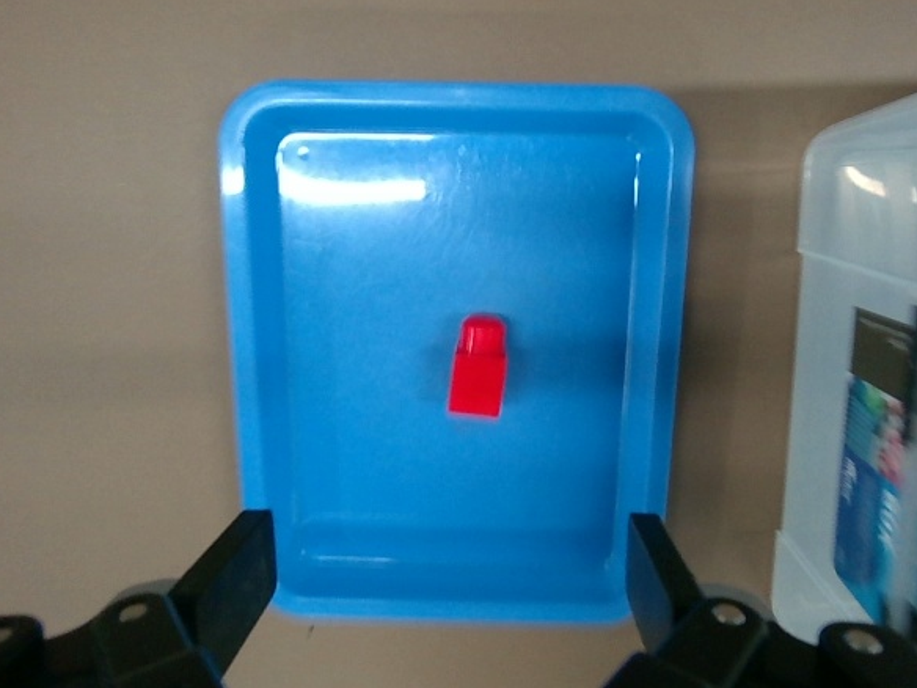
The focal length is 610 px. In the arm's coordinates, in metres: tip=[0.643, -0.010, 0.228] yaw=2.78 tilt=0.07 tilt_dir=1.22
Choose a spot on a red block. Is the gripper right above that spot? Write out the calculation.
Red block: pixel (481, 368)
Spot straight below the gripper: (470, 374)
Error right in the image ≈ 0.007 m
Error up in the image ≈ 0.004 m
Image right, in the arm's axes = (cos(yaw), sin(yaw)) = (cos(2.78), sin(2.78)) = (-0.935, 0.354)
Image up, in the arm's axes = (-sin(yaw), cos(yaw)) = (-0.354, -0.935)
Move = error right × image right + error up × image up = 0.007 × (-0.935, 0.354) + 0.004 × (-0.354, -0.935) = (-0.008, -0.001) m
Goal = tip + move = (0.643, -0.010) + (-0.008, -0.001) = (0.635, -0.011) m
Length of the move = √((-0.008)² + (-0.001)²) = 0.008 m
Lined up (within 0.02 m)? 0.008 < 0.02, so yes
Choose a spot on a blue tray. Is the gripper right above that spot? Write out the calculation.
Blue tray: pixel (358, 281)
Spot straight below the gripper: (470, 374)
Error right in the image ≈ -0.069 m
Error up in the image ≈ 0.053 m
Image right, in the arm's axes = (cos(yaw), sin(yaw)) = (cos(2.78), sin(2.78)) = (-0.935, 0.354)
Image up, in the arm's axes = (-sin(yaw), cos(yaw)) = (-0.354, -0.935)
Move = error right × image right + error up × image up = -0.069 × (-0.935, 0.354) + 0.053 × (-0.354, -0.935) = (0.046, -0.074) m
Goal = tip + move = (0.643, -0.010) + (0.046, -0.074) = (0.689, -0.084) m
Length of the move = √(0.046² + (-0.074)²) = 0.087 m
Lined up (within 0.02 m)? 0.087 ≥ 0.02, so no
